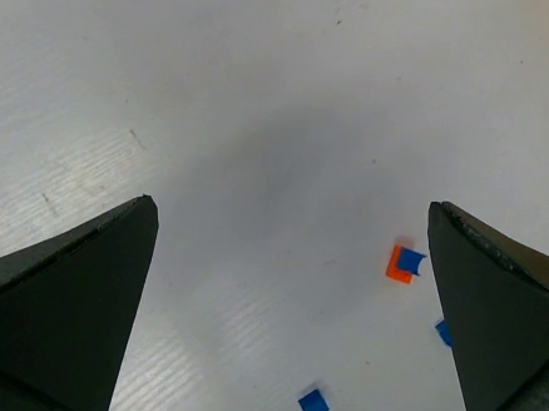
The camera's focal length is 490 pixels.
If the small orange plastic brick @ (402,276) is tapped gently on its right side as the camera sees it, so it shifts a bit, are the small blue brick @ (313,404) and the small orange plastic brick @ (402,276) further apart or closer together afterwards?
closer together

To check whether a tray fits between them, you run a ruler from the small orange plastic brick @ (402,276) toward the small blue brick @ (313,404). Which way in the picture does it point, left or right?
left

